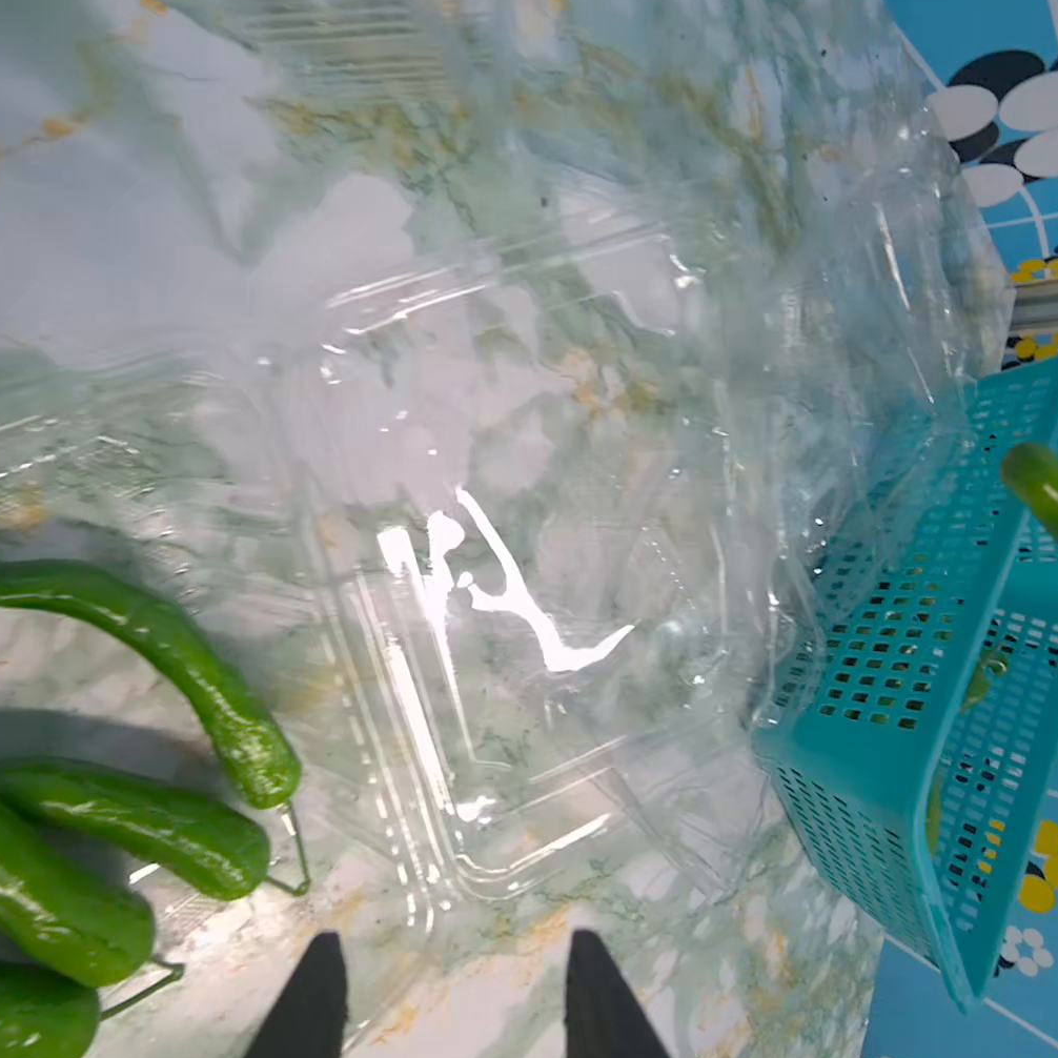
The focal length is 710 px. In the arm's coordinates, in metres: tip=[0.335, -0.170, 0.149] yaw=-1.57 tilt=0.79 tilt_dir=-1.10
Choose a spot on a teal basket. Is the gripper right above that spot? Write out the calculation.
Teal basket: pixel (875, 728)
Spot straight below the gripper: (116, 713)
Gap right in the image ≈ 0.335 m
Gap up in the image ≈ -0.061 m
Image right, in the arm's axes = (cos(yaw), sin(yaw)) = (cos(-1.57), sin(-1.57)) = (0.001, -1.000)
Image up, in the arm's axes = (-sin(yaw), cos(yaw)) = (1.000, 0.001)
Move = gap right × image right + gap up × image up = 0.335 × (0.001, -1.000) + (-0.061) × (1.000, 0.001) = (-0.061, -0.335) m
New position = tip + move = (0.335, -0.170) + (-0.061, -0.335) = (0.274, -0.505) m
Length of the move = √((-0.061)² + (-0.335)²) = 0.341 m
Lined up (within 0.02 m)? 0.341 ≥ 0.02, so no
